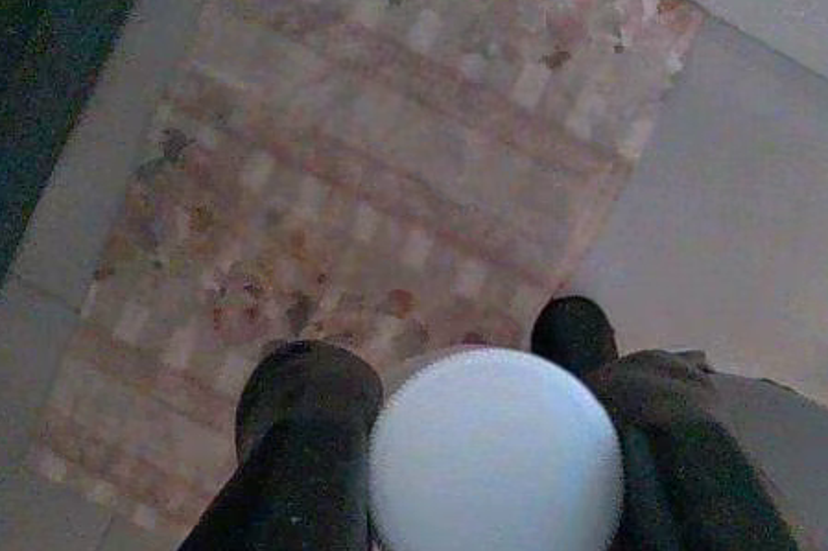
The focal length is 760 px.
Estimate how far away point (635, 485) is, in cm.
7.6
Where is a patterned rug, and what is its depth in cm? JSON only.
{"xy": [406, 117], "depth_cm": 63.8}
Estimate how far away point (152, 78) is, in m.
0.65
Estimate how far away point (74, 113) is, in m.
0.65
